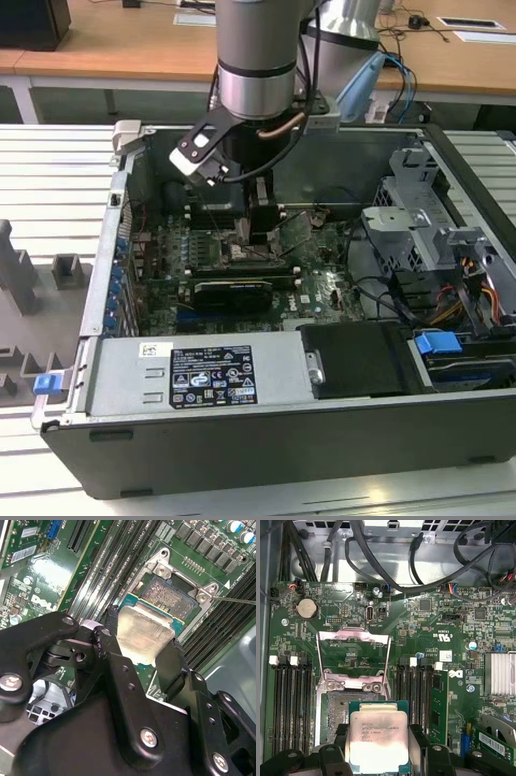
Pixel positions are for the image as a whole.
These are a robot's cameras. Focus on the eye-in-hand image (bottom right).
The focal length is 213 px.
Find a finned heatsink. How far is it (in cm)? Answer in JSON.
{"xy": [509, 674], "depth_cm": 20.5}
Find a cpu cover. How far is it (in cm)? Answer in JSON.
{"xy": [353, 634], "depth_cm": 21.8}
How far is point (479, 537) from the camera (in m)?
0.237
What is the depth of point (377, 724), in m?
0.157
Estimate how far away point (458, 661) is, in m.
0.218
